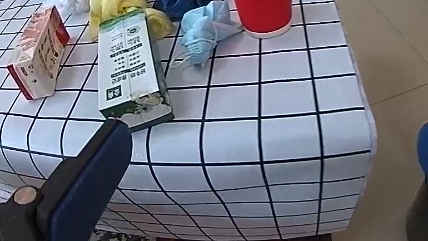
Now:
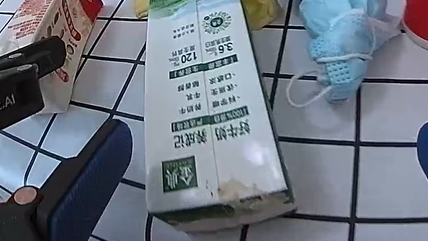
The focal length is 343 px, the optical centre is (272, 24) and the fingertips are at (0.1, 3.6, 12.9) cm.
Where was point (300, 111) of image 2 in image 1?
[180, 75]
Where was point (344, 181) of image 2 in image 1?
[200, 103]
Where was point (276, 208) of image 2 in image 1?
[159, 108]
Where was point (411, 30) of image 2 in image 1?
[246, 28]
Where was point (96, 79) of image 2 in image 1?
[70, 76]
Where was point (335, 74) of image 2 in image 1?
[192, 50]
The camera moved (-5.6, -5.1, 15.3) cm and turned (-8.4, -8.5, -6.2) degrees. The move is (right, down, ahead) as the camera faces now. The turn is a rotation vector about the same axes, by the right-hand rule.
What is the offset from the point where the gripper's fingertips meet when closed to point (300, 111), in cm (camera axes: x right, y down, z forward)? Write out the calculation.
Same point in image 1: (180, 75)
Lens distortion: small
Without the rotation = (180, 75) rotated by (8.4, 8.5, 6.2) degrees = (231, 17)
Parallax in y = 17 - 111 = -94 px
Pixels from centre = 17 - 24 = -7 px
Depth = (focal length · move down - pixels from centre · move ahead) / parallax = (343 · (-5.1) - (-7) · 15.3) / (-94) = (-1749.3 - (-107.1)) / (-94) = -1642.2 / (-94) = 17.5 cm
Right of the camera ≈ 1.5 cm
Down from the camera ≈ 4.6 cm
From the fingertips = (right, down, depth) - fingertips = (1.5, 4.6, 17.5) - (0.1, 3.6, 12.9) = (1.4, 1.0, 4.6) cm
Between the fingers? no
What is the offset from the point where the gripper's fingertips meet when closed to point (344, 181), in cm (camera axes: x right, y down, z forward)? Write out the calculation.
Same point in image 1: (200, 103)
Lens distortion: significant, but it mostly cancels in the depth
Without the rotation = (200, 103) rotated by (8.4, 8.5, 6.2) degrees = (248, 45)
Parallax in y = 45 - 181 = -136 px
Pixels from centre = 45 - 24 = 21 px
Depth = (focal length · move down - pixels from centre · move ahead) / parallax = (343 · (-5.1) - 21 · 15.3) / (-136) = (-1749.3 - 321.3) / (-136) = -2070.6 / (-136) = 15.2 cm
Right of the camera ≈ 3.5 cm
Down from the camera ≈ 7.7 cm
From the fingertips = (right, down, depth) - fingertips = (3.5, 7.7, 15.2) - (0.1, 3.6, 12.9) = (3.4, 4.1, 2.3) cm
Between the fingers? no
